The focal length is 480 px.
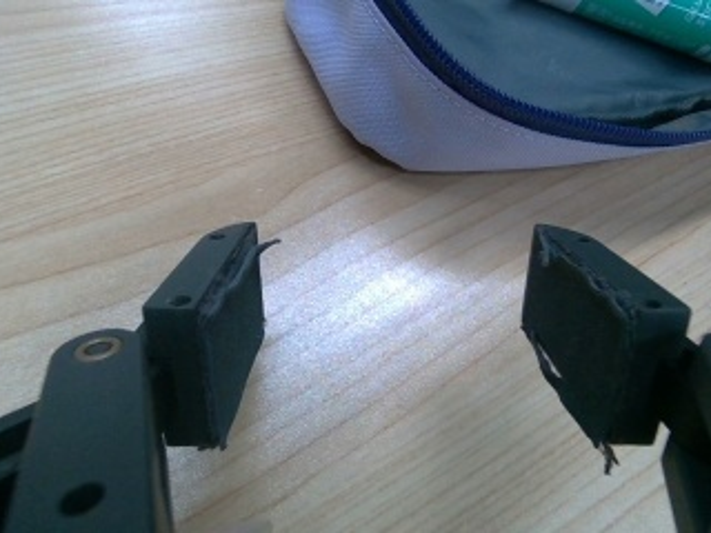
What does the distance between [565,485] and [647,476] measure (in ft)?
0.075

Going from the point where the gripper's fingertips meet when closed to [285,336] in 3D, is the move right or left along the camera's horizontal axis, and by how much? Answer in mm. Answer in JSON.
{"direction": "left", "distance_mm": 29}

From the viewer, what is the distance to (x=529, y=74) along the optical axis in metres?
0.172

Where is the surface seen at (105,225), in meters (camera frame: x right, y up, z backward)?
(-0.065, 0.011, -0.126)

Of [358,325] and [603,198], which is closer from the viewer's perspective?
[358,325]

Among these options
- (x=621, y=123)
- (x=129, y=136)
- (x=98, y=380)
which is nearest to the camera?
(x=98, y=380)

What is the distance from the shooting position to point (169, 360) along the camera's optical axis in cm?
7.0

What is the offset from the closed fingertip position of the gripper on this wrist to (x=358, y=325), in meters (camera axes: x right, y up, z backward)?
(-0.011, -0.013, -0.013)

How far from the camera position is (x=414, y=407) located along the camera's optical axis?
11.6cm

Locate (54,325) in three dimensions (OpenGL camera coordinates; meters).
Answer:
(-0.070, -0.014, -0.112)

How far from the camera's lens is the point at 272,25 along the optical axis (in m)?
0.173

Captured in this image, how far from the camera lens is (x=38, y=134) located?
136mm

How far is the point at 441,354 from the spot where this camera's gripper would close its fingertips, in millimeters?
26

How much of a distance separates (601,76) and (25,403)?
205 mm

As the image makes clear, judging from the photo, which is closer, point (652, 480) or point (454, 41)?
point (652, 480)

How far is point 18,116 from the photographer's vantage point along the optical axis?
137 mm

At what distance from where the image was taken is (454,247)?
0.140 m

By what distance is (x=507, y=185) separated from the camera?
6.12 inches

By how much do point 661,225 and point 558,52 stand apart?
76 mm

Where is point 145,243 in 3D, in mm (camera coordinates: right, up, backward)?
(-54, 6, -126)

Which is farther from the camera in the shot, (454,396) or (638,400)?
(454,396)

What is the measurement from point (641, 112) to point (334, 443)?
0.512 feet

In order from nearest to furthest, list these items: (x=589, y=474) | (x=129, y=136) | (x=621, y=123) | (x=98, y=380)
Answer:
(x=98, y=380), (x=589, y=474), (x=129, y=136), (x=621, y=123)

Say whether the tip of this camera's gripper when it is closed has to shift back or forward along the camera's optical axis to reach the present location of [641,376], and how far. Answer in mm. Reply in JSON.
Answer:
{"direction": "back", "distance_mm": 41}

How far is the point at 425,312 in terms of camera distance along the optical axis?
0.423ft

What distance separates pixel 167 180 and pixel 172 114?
0.025 meters

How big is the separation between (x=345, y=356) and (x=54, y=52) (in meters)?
0.131
